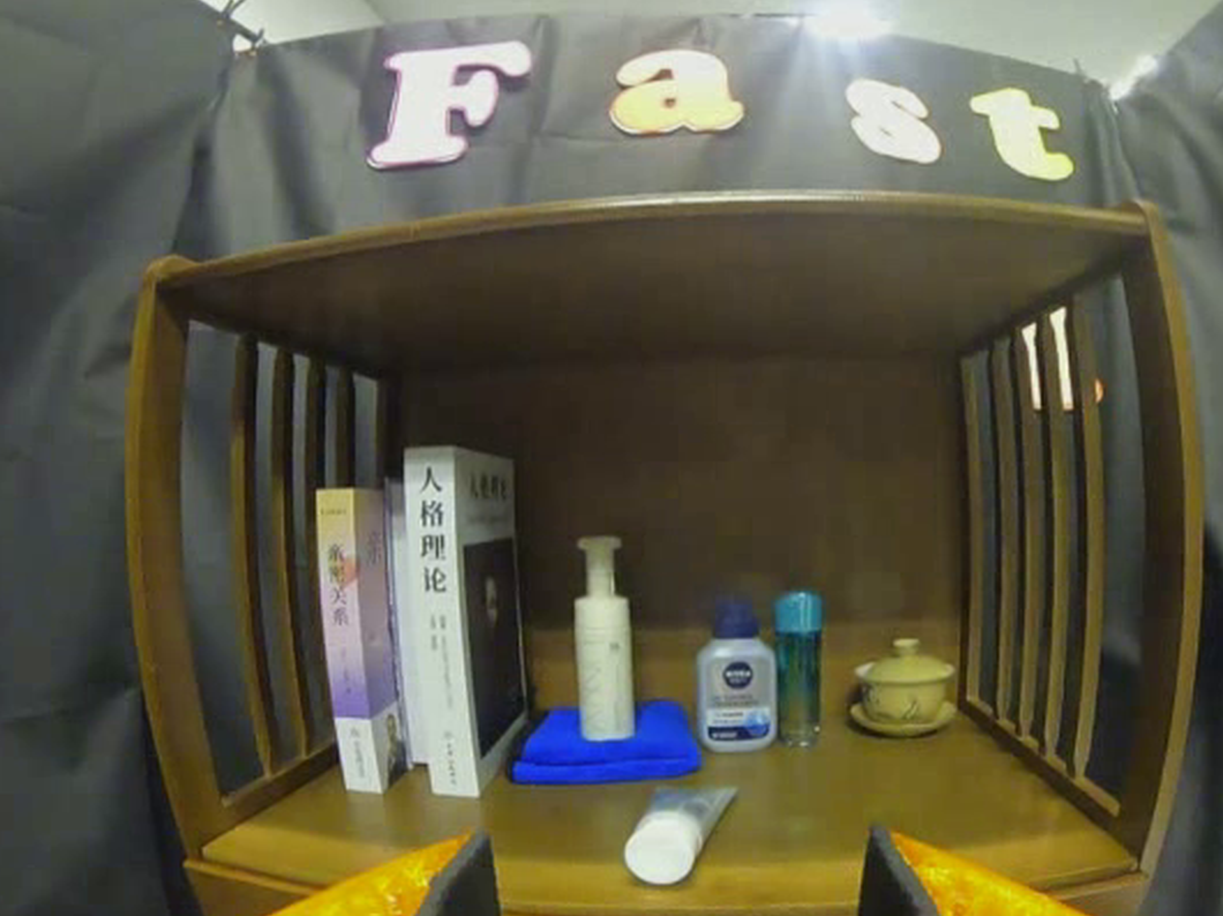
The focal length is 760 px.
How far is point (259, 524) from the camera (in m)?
0.474
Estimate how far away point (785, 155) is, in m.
1.336
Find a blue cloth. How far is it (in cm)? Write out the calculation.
Pixel: (559, 755)
Endpoints: (523, 751), (693, 736)
Size in the image = √((693 − 523)² + (751 − 736)²) = 171 px
Physical size ≈ 12.6 cm
Depth = focal length × physical size ÷ size in the image = 760 × 12.6 ÷ 171 = 56.0 cm
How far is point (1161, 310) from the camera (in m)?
0.301
